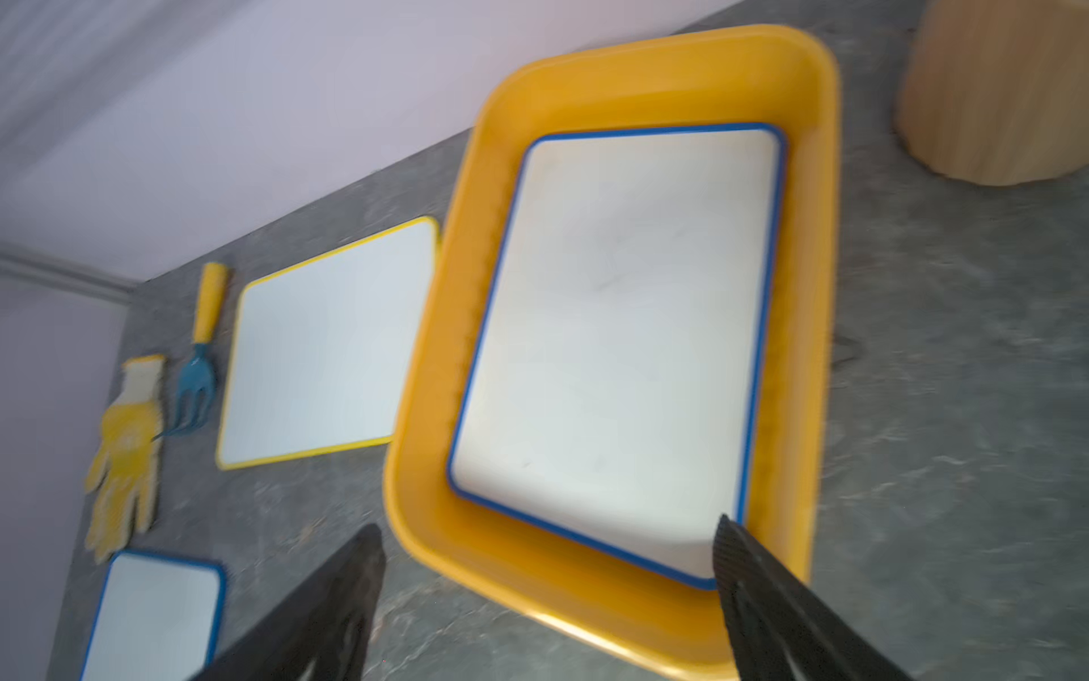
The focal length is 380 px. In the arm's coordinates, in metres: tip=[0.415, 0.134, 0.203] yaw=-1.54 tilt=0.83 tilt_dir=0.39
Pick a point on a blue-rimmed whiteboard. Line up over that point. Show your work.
Blue-rimmed whiteboard: pixel (617, 353)
Where the gripper would land: (646, 493)
Gap right in the image ≈ -0.014 m
Gap up in the image ≈ 0.090 m
Image right, in the arm's axes = (cos(yaw), sin(yaw)) = (cos(-1.54), sin(-1.54)) = (0.031, -1.000)
Image up, in the arm's axes = (-sin(yaw), cos(yaw)) = (1.000, 0.031)
Move = gap right × image right + gap up × image up = -0.014 × (0.031, -1.000) + 0.090 × (1.000, 0.031) = (0.090, 0.017) m
Target = tip + move = (0.415, 0.134) + (0.090, 0.017) = (0.505, 0.151) m
Length of the move = √(0.090² + 0.017²) = 0.092 m
Lined up before moving (within 0.02 m)? 0.092 ≥ 0.02, so no
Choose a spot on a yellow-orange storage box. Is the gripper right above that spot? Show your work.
Yellow-orange storage box: pixel (433, 377)
Where the gripper would land: (646, 493)
Gap right in the image ≈ -0.151 m
Gap up in the image ≈ 0.075 m
Image right, in the arm's axes = (cos(yaw), sin(yaw)) = (cos(-1.54), sin(-1.54)) = (0.031, -1.000)
Image up, in the arm's axes = (-sin(yaw), cos(yaw)) = (1.000, 0.031)
Move = gap right × image right + gap up × image up = -0.151 × (0.031, -1.000) + 0.075 × (1.000, 0.031) = (0.070, 0.153) m
Target = tip + move = (0.415, 0.134) + (0.070, 0.153) = (0.485, 0.287) m
Length of the move = √(0.070² + 0.153²) = 0.168 m
Lined up (within 0.02 m)? 0.168 ≥ 0.02, so no
